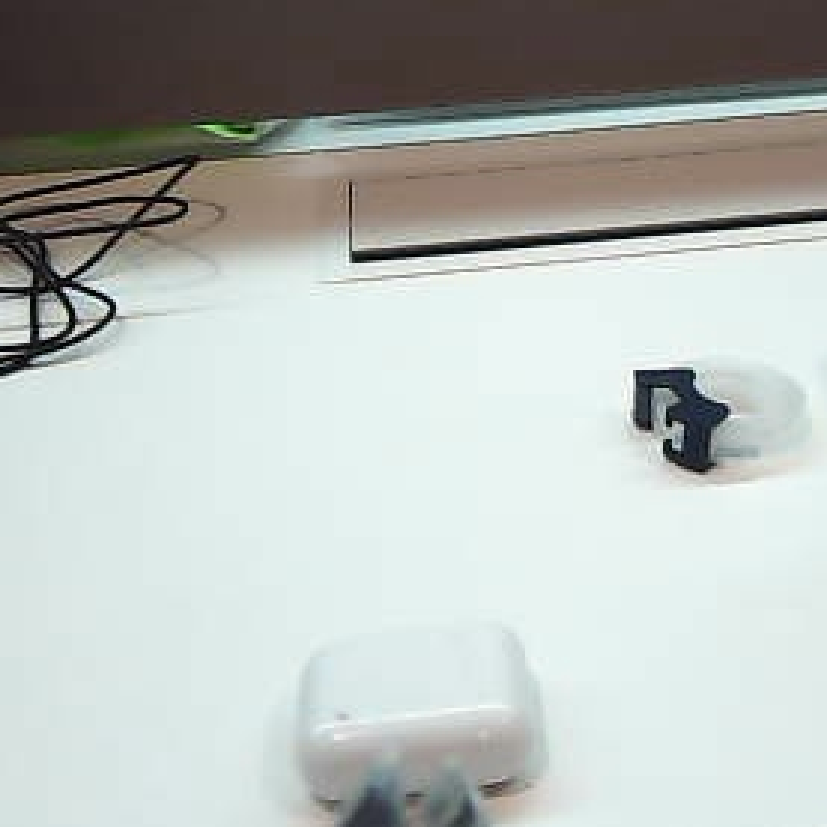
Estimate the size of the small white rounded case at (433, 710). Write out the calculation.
Real span ≈ 5.8 cm
Endpoints: (294, 724), (540, 700)
Apparent span = √((540 - 294)² + (724 - 700)²) = 247 px
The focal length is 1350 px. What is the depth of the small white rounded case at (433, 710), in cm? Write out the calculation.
Distance = focal length × real span / apparent span = 1350 × 5.8 / 247 = 31.7 cm
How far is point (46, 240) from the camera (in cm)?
61.9
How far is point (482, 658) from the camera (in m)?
0.329
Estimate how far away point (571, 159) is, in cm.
68.9
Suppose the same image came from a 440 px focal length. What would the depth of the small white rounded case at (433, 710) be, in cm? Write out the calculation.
Distance = focal length × real span / apparent span = 440 × 5.8 / 247 = 10.3 cm
